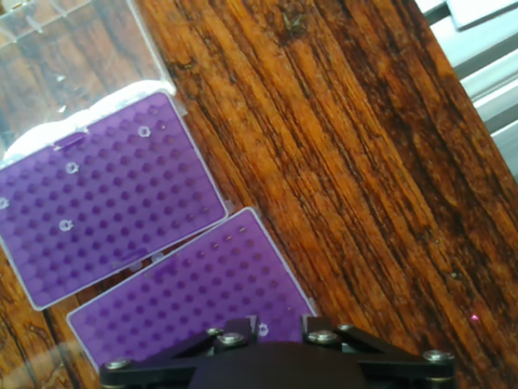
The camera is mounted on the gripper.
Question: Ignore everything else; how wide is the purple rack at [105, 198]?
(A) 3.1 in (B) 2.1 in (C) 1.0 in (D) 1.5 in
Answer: A

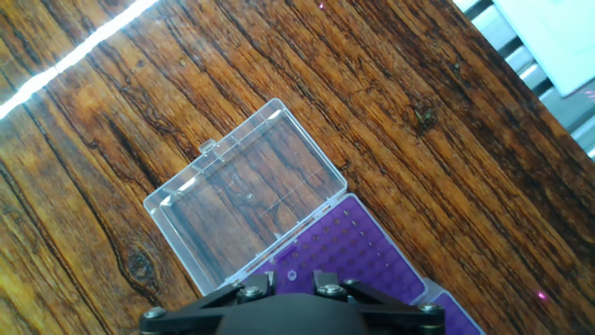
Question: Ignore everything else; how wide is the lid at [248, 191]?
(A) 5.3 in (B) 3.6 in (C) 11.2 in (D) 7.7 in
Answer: B

